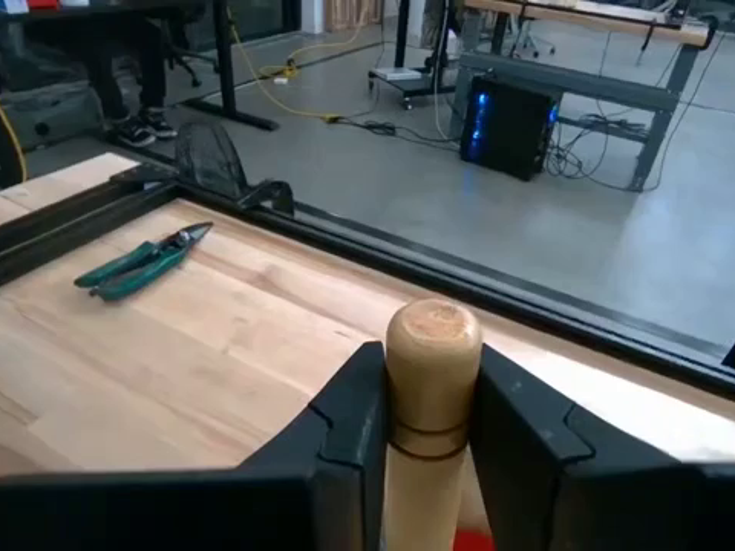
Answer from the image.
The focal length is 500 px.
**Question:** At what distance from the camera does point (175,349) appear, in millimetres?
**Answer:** 444

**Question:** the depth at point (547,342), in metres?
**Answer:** 0.48

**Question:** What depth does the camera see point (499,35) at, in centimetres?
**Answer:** 318

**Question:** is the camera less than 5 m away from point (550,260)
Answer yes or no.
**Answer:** Yes

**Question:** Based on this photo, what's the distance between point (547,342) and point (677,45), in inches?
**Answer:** 123

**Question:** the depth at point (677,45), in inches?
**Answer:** 109

